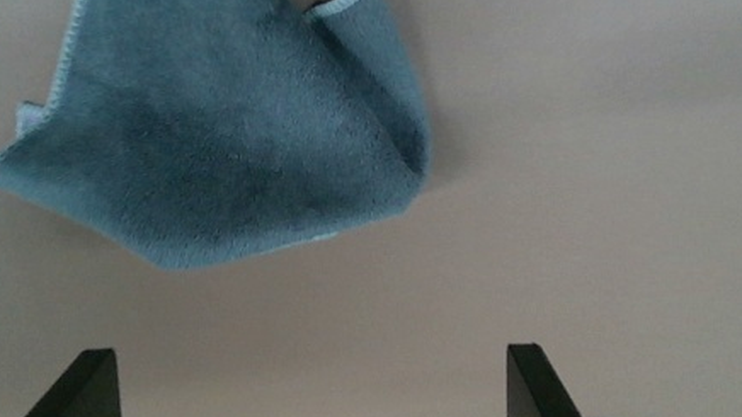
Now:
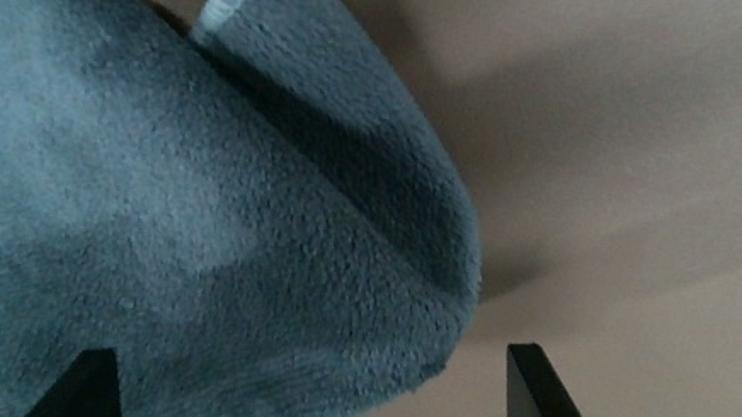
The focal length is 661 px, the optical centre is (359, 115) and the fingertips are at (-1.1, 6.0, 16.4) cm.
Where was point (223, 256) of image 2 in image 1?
[301, 135]
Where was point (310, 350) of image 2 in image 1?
[342, 188]
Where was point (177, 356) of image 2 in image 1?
[263, 186]
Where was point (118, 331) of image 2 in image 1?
[227, 169]
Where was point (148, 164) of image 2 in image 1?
[277, 77]
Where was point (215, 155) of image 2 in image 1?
[317, 79]
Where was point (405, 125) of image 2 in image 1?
[408, 83]
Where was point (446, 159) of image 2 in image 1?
[423, 106]
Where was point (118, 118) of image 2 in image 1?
[268, 50]
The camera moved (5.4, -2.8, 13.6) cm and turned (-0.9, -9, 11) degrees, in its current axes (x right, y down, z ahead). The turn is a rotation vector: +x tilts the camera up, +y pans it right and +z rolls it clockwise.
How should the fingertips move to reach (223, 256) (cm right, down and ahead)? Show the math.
Match in image 1: (301, 135)
Lens distortion: small
With the camera's turn undone = (301, 135) rotated by (0.9, 9, -11) degrees = (408, 125)
Disparity in x = 408 - 223 = 185 px
Pixels from centre = 408 - 359 = 49 px
Depth = (focal length * move right - pixels from centre * move ahead) / disparity = (661 * 5.4 - 49 * 13.6) / 185 = (3569.4 - 666.4) / 185 = 2903 / 185 = 15.7 cm
Right of the camera = (x - centre x) * depth / focal length = (223 - 359) * 15.7 / 661 = -3.2 cm
Down from the camera = (y - centre y) * depth / focal length = (256 - 115) * 15.7 / 661 = 3.3 cm
Offset = (right, down, depth) - fingertips = (-3.2, 3.3, 15.7) - (-1.1, 6.0, 16.4) = (-2.1, -2.7, -0.7) cm
Between the fingers? no
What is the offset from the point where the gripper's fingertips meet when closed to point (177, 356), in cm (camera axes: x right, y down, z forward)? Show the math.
Match in image 1: (263, 186)
Lens distortion: small
With the camera's turn undone = (263, 186) rotated by (0.9, 9, -11) degrees = (381, 182)
Disparity in x = 381 - 177 = 204 px
Pixels from centre = 381 - 359 = 22 px
Depth = (focal length * move right - pixels from centre * move ahead) / disparity = (661 * 5.4 - 22 * 13.6) / 204 = (3569.4 - 299.2) / 204 = 3270.2 / 204 = 16.0 cm
Right of the camera = (x - centre x) * depth / focal length = (177 - 359) * 16.0 / 661 = -4.4 cm
Down from the camera = (y - centre y) * depth / focal length = (356 - 115) * 16.0 / 661 = 5.8 cm
Offset = (right, down, depth) - fingertips = (-4.4, 5.8, 16.0) - (-1.1, 6.0, 16.4) = (-3.3, -0.2, -0.4) cm
Between the fingers? maybe
